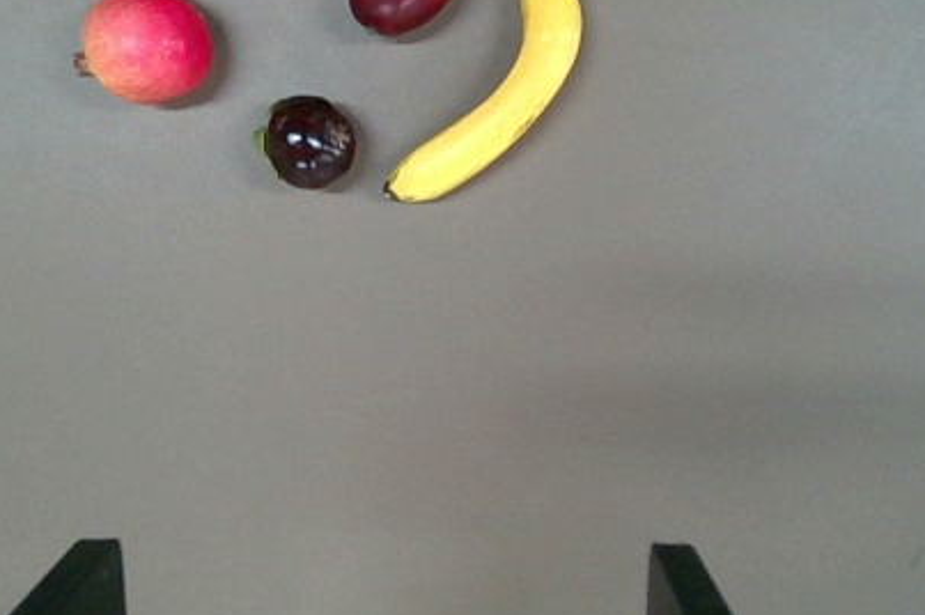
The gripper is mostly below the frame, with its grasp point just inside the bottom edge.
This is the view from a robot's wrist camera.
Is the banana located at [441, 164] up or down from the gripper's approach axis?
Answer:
Up.
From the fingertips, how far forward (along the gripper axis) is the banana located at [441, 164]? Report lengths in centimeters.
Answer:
Approx. 42 centimeters.
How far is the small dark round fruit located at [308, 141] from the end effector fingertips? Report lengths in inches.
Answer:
roughly 17 inches
